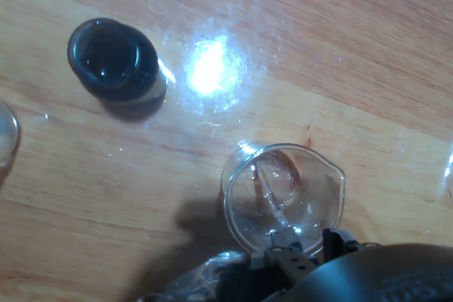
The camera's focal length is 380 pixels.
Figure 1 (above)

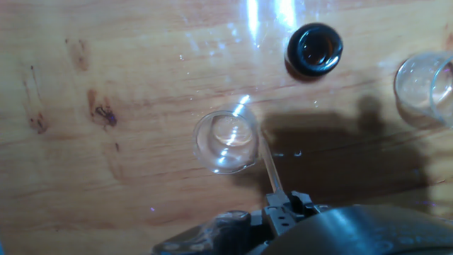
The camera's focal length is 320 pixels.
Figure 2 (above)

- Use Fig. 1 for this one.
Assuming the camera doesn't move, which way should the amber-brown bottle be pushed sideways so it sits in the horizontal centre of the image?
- Right
